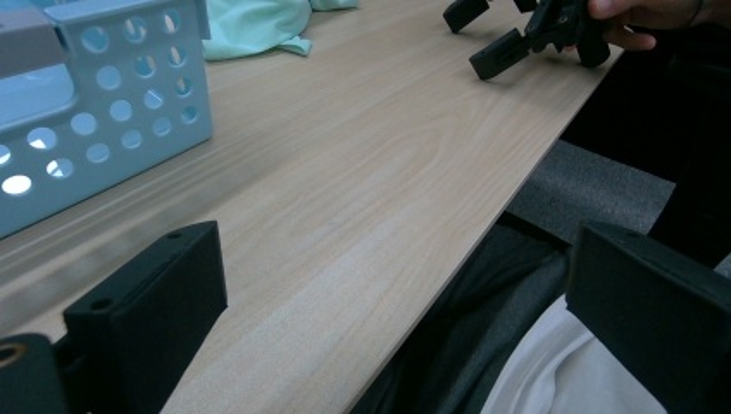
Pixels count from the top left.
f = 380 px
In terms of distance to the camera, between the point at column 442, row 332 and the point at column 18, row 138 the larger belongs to the point at column 442, row 332.
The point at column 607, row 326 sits 8.1 cm from the camera.
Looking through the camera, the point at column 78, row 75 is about 13.8 cm away.
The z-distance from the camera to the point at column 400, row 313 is 15.4 cm.
